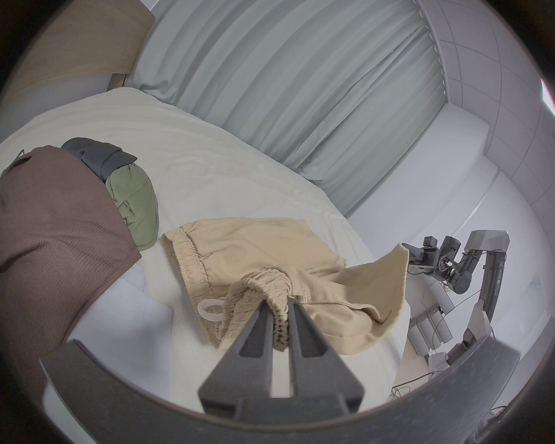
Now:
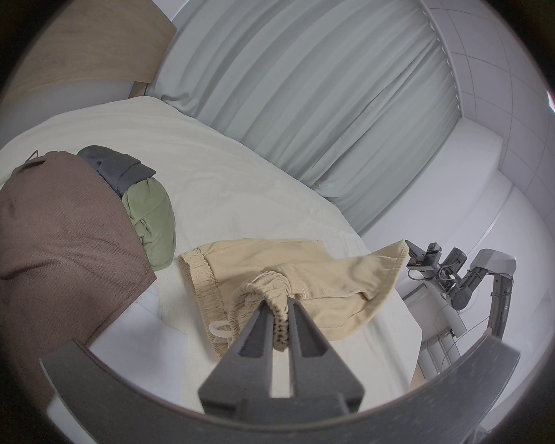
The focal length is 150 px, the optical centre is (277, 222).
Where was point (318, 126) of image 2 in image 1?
[300, 109]
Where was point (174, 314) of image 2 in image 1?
[160, 289]
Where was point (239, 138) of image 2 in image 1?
[220, 124]
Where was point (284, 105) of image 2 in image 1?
[265, 89]
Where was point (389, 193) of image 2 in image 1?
[374, 175]
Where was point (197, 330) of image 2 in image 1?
[183, 304]
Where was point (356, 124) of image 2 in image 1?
[339, 107]
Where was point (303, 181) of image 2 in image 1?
[287, 164]
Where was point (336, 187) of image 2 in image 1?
[321, 170]
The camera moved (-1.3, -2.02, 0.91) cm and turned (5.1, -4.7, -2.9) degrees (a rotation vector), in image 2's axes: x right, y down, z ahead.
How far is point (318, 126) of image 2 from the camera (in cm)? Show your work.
Same point in image 1: (300, 109)
Lens distortion: too large to triangulate
Depth ~ 102.8 cm
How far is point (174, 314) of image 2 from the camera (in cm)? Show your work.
Same point in image 1: (160, 289)
Lens distortion: too large to triangulate
Depth ~ 13.6 cm
